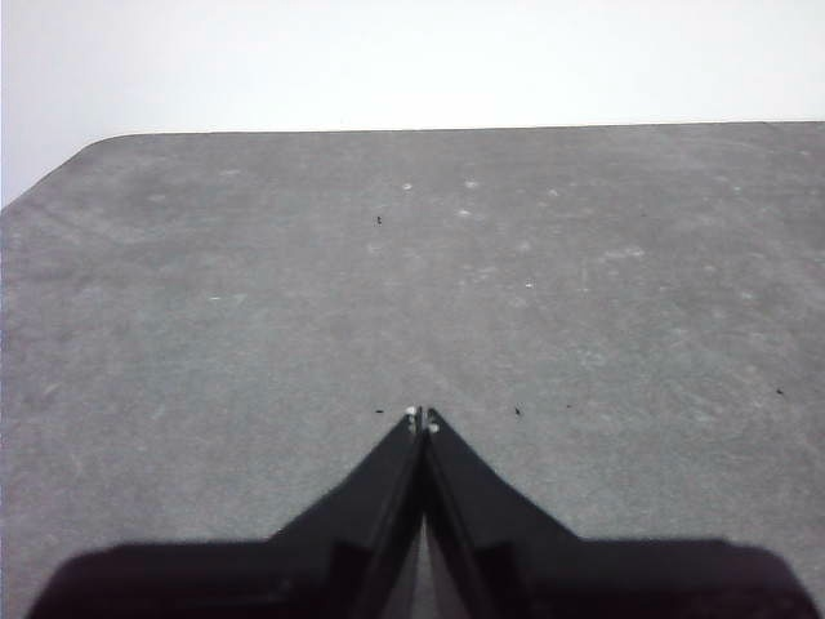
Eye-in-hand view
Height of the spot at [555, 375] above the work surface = 0.00m
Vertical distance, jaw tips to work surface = 0.12m
